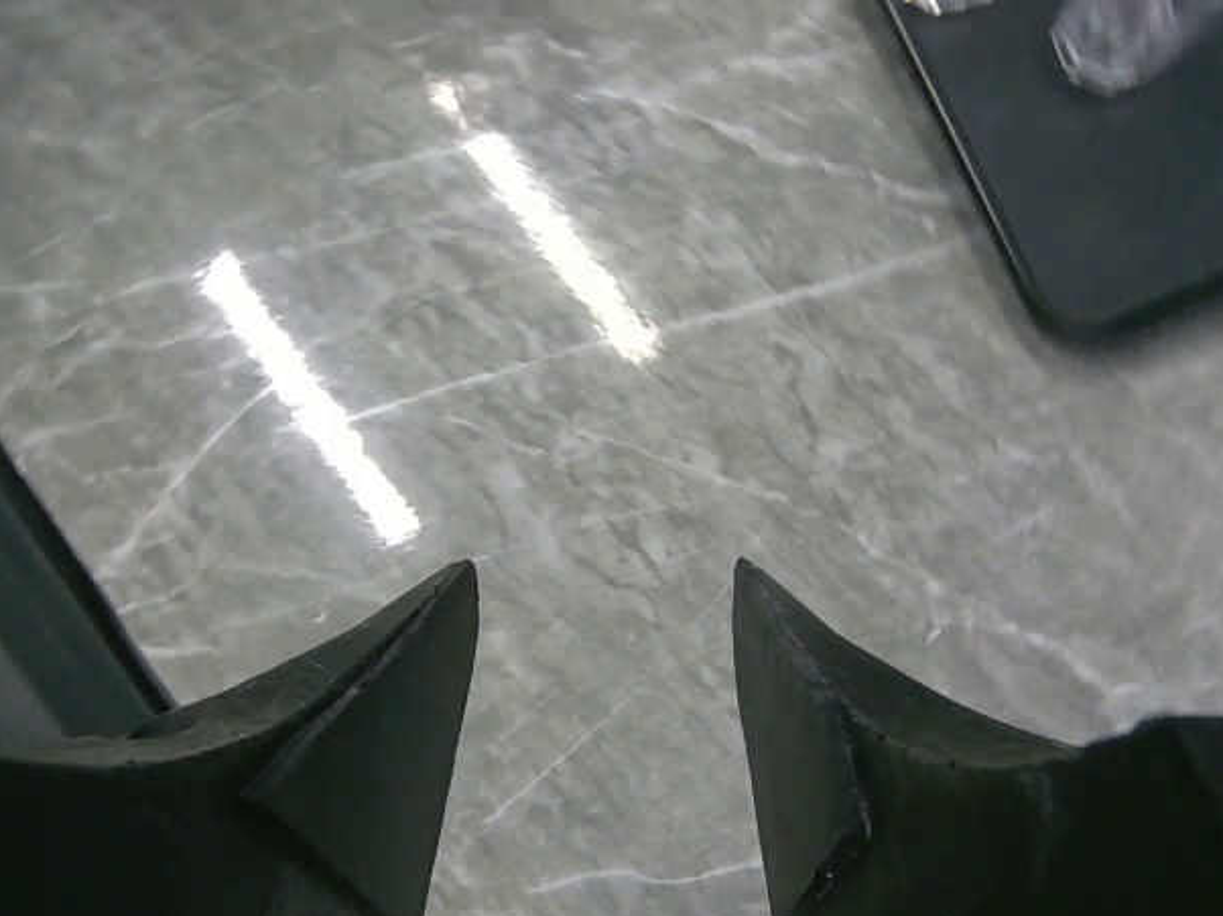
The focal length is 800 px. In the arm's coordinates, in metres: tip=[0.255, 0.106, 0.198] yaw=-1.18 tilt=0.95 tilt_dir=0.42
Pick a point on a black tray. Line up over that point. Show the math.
Black tray: pixel (1122, 202)
Spot straight below the gripper: (643, 561)
Offset right in the picture ≈ 0.206 m
Offset up in the picture ≈ 0.152 m
Picture right, in the arm's axes = (cos(yaw), sin(yaw)) = (cos(-1.18), sin(-1.18)) = (0.381, -0.925)
Picture up, in the arm's axes = (-sin(yaw), cos(yaw)) = (0.925, 0.381)
Move = offset right * picture right + offset up * picture up = 0.206 * (0.381, -0.925) + 0.152 * (0.925, 0.381) = (0.219, -0.133) m
New position = tip + move = (0.255, 0.106) + (0.219, -0.133) = (0.474, -0.027) m
Length of the move = sqrt(0.219^2 + (-0.133)^2) = 0.256 m
Lined up before moving (within 0.02 m)? 0.256 >= 0.02, so no
